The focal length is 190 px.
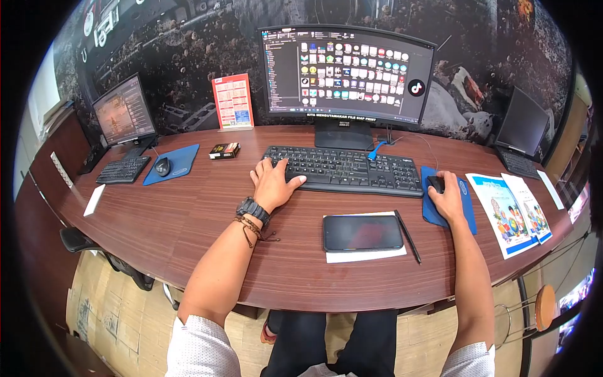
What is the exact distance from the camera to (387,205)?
0.42 meters

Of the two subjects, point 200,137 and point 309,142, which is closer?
point 309,142

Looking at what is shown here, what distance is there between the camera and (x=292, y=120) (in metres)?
0.71

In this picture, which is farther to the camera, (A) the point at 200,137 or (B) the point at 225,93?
(A) the point at 200,137

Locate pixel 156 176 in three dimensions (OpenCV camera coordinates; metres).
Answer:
(-0.520, -0.044, 0.499)

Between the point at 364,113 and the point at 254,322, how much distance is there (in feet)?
3.62

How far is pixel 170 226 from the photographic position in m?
0.39

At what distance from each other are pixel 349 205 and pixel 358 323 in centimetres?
41.0

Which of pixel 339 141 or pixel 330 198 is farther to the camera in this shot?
pixel 339 141

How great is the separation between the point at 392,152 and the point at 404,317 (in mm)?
937

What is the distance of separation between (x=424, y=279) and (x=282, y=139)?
56.5 centimetres

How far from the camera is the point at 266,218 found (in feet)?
1.16

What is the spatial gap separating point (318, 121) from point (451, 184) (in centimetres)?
50.5

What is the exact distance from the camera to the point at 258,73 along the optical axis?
570mm

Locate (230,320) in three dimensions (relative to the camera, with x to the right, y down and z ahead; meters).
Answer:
(-0.442, 0.724, 0.819)

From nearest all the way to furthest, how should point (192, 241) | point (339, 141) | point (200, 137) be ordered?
point (192, 241), point (339, 141), point (200, 137)

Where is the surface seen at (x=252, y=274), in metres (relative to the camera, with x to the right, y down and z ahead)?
(-0.106, 0.159, 0.322)

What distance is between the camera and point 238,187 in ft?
1.56

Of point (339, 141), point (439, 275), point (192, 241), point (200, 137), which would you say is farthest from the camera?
point (200, 137)

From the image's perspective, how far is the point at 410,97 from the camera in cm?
48.2

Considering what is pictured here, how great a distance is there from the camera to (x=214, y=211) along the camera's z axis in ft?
1.38

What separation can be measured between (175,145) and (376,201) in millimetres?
768

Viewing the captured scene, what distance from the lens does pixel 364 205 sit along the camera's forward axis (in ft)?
1.40
